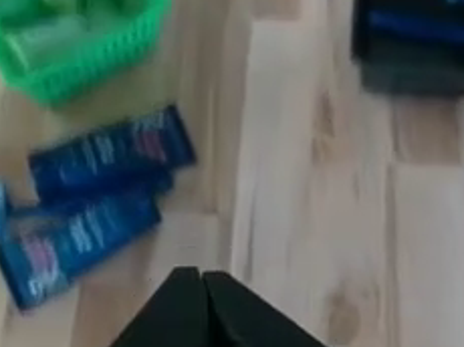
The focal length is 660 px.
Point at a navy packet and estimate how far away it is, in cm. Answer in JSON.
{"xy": [138, 148], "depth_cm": 41.3}
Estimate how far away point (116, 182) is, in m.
0.405
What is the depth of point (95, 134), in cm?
41.4
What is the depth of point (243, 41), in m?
0.449
